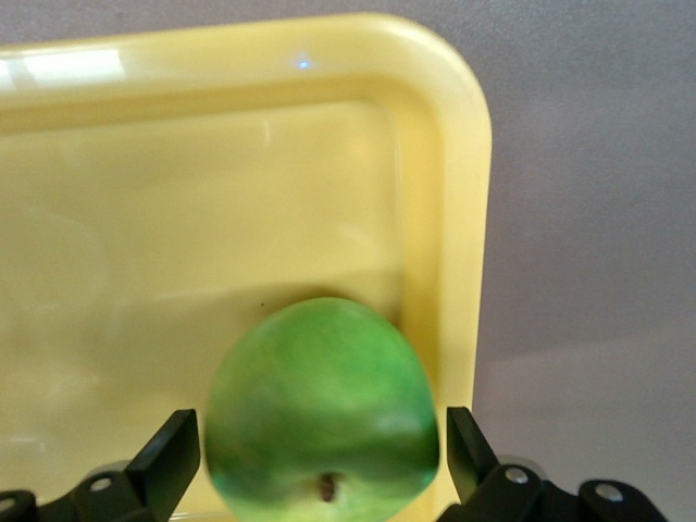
| camera range to the green apple at pixel [320, 419] | 12.3 cm |
| foreground pick, pixel [535, 211] vs pixel [591, 471] | Pixel [535, 211] |
| pixel [356, 334] or pixel [495, 206] farther away | Pixel [495, 206] |
| depth at pixel [514, 283] | 17.7 cm |
| pixel [26, 260] distance to camera | 15.9 cm |
| depth of pixel [493, 246] | 16.8 cm |
